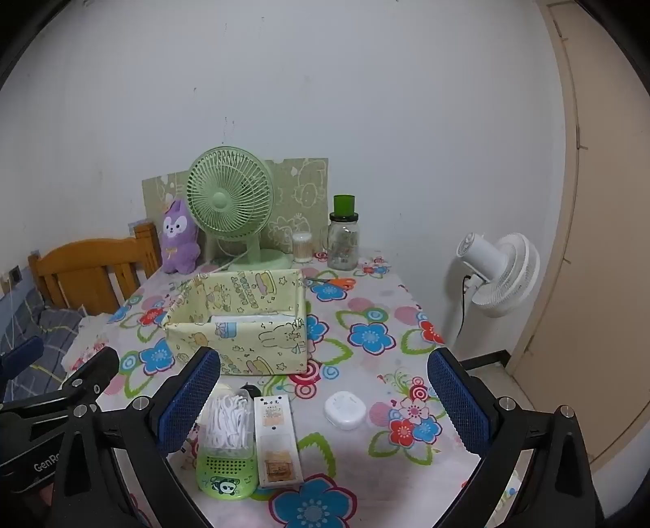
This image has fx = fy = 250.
The estimated depth of point (456, 102) from the camera is 57.0 centimeters.
Measured from the camera, point (204, 139) is 58.2 centimeters away.
Judging by eye, point (476, 128) is 61.1 centimeters from the camera.
From where the picture was taken, point (299, 306) is about 32.5 centimeters away.
In camera coordinates, point (317, 272) has a depth of 63.2 centimeters.
For point (267, 105) versus point (505, 317), closer to the camera is point (267, 105).
